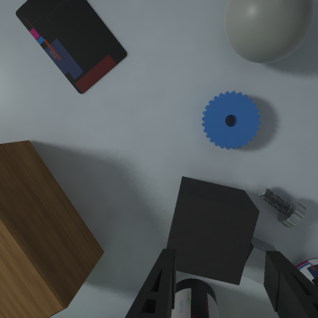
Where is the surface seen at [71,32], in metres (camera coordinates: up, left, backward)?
(0.106, 0.073, -0.234)

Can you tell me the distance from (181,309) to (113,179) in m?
0.120

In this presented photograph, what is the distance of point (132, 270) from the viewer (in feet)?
0.851

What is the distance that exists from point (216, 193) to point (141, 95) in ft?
0.343

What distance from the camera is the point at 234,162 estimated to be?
233 mm

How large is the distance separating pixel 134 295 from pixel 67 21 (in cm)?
25.2

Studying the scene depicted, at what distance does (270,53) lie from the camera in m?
0.177

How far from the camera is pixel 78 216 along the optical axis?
254mm

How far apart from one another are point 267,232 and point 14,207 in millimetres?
203

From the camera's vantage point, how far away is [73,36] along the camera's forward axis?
0.768 feet

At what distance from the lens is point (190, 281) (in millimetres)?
249

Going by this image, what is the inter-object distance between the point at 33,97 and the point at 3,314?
0.167 meters

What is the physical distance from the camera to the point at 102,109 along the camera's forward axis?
0.241 m

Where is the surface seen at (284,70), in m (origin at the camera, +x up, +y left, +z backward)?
(0.073, -0.103, -0.217)

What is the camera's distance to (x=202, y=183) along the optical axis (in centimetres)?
22.9

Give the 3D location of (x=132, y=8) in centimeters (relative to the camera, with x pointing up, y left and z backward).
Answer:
(12.3, 2.1, -22.6)

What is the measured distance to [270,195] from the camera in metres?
0.218
